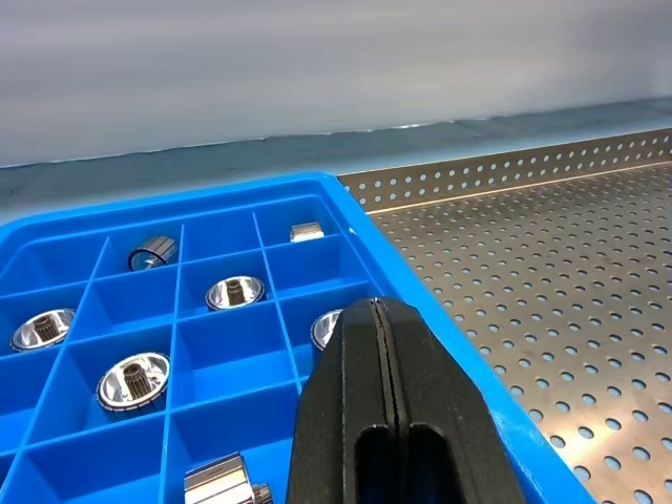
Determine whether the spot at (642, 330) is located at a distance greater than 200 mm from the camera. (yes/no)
yes
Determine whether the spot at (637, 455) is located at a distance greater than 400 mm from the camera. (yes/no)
no
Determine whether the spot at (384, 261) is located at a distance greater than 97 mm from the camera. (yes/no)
yes
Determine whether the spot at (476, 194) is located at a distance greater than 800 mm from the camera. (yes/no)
no
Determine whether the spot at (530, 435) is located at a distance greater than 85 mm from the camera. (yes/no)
yes
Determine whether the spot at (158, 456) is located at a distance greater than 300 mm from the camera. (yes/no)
no
